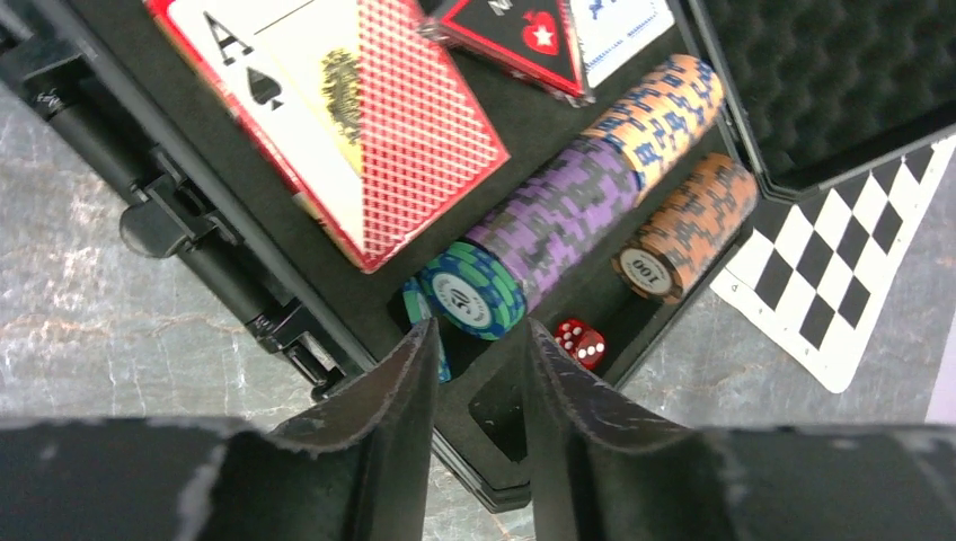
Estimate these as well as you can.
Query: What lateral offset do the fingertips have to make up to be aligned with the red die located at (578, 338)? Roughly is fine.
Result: Right by 4cm
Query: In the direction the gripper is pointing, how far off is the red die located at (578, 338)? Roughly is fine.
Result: 3cm
